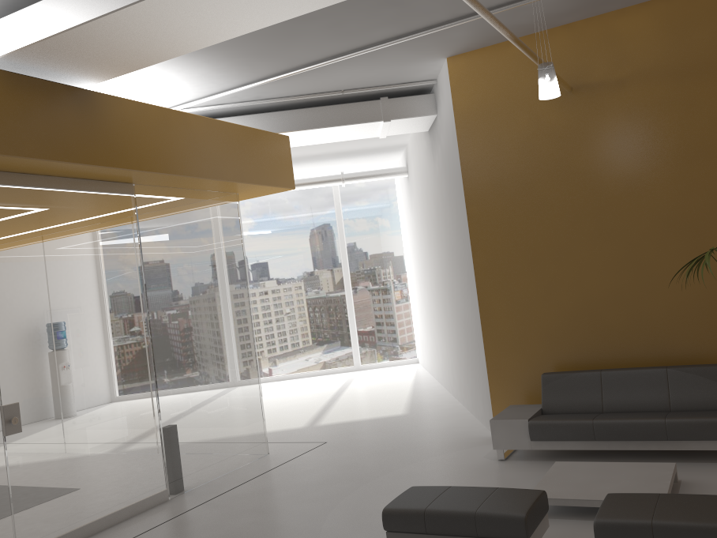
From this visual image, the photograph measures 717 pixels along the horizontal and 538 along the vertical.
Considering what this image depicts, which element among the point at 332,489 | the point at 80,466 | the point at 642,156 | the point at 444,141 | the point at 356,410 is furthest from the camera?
the point at 356,410

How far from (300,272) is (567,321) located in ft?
30.4

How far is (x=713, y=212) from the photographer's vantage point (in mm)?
7029

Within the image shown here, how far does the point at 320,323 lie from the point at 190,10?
11697mm

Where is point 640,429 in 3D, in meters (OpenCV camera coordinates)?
(2.57, 1.46, 6.41)

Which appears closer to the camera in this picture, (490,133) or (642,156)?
(642,156)

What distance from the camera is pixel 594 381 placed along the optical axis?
23.8 ft

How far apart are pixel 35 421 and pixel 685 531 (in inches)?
198

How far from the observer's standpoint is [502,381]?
8.13 m

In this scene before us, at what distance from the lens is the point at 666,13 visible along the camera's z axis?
7165 millimetres

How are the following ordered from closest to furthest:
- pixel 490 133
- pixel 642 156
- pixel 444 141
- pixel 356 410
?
pixel 642 156 < pixel 490 133 < pixel 444 141 < pixel 356 410

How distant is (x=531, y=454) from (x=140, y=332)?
420 centimetres

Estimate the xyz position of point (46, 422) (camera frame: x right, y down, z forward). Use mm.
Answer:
(-2706, 1328, 6079)

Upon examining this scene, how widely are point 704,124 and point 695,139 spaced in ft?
0.55

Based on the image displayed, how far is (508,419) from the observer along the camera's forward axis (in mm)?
7054

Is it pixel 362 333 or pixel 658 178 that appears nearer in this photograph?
pixel 658 178

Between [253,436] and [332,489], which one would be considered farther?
[253,436]

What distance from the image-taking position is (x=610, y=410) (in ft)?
23.2

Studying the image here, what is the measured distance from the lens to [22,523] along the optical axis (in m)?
5.78

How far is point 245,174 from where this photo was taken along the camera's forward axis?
8181 mm

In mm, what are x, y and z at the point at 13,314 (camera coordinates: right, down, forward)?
(-2921, 387, 5925)

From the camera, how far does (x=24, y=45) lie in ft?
17.4

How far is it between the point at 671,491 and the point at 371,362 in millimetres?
10868
